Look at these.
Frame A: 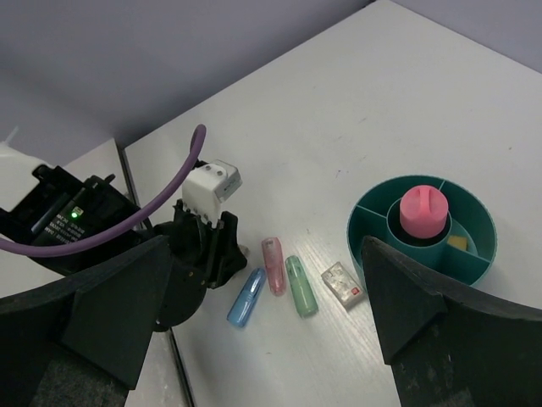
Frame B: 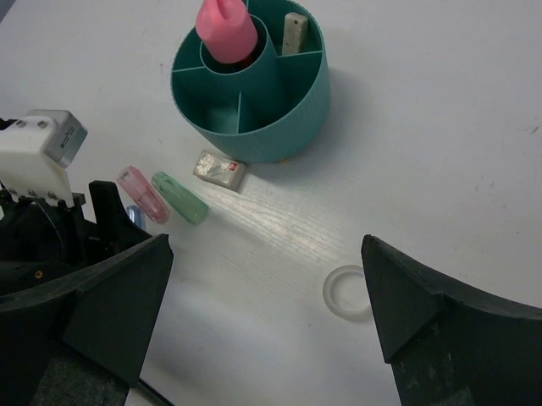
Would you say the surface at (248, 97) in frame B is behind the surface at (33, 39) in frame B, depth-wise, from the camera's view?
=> No.
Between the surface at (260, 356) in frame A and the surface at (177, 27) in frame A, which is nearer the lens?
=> The surface at (260, 356) in frame A.
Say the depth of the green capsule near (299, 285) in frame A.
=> 44.3 cm.
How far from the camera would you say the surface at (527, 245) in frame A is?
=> 40.0 cm.
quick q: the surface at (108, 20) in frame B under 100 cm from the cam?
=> Yes.
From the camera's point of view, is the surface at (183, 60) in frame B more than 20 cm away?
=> Yes.
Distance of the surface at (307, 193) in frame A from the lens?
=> 53.5 cm.
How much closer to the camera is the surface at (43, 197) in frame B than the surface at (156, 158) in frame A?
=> 43.2 cm.
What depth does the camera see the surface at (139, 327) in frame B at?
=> 11.6 cm.
